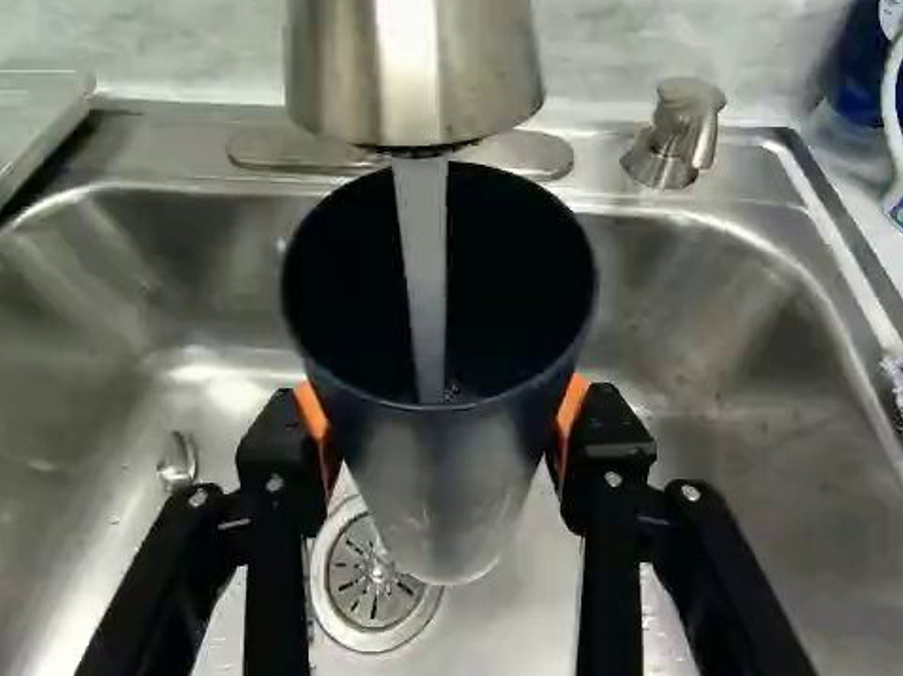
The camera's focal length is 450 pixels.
<question>Is the soap pump more than 3.3 cm in width?
(1) No
(2) Yes</question>
<answer>(2)</answer>
<question>Looking at this photo, what's the depth of the soap pump?
(1) 29.2 cm
(2) 131.0 cm
(3) 61.8 cm</question>
<answer>(1)</answer>
<question>Where along the depth axis is the drain strainer, counting from the camera?
(1) 37.0 cm
(2) 388.7 cm
(3) 177.5 cm
(4) 81.1 cm</question>
<answer>(1)</answer>
